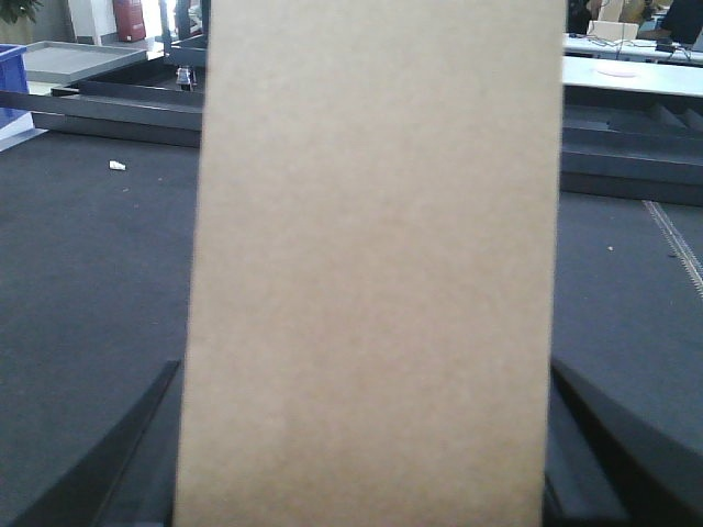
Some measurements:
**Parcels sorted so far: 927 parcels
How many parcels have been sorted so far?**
So far, 927 parcels have been sorted.

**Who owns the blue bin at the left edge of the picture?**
Can't tell from the photo.

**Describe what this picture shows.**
A plain brown, cardboard-like object fills the middle of the view between two dark gripper fingers, above a dark surface with a work area in the background.

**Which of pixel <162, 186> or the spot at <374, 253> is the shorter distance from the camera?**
The spot at <374, 253>.

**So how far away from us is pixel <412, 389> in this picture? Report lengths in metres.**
About 0.08 meters.

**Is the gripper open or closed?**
Open, around a brown object.

